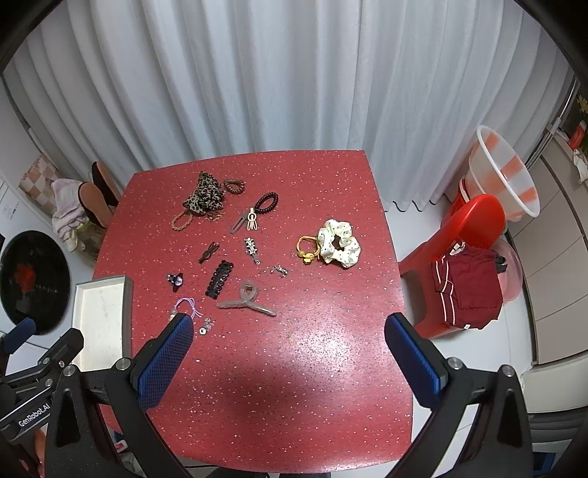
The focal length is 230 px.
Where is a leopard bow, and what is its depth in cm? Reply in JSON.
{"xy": [204, 196], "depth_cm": 49.2}
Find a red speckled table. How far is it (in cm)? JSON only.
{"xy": [294, 386], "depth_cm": 33.5}
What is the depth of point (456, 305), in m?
0.593
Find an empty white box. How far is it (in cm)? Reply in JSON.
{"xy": [101, 316], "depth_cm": 39.3}
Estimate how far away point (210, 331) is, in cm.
38.7
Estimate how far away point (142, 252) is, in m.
0.477
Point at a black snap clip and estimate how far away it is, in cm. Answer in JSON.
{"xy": [219, 278], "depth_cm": 42.7}
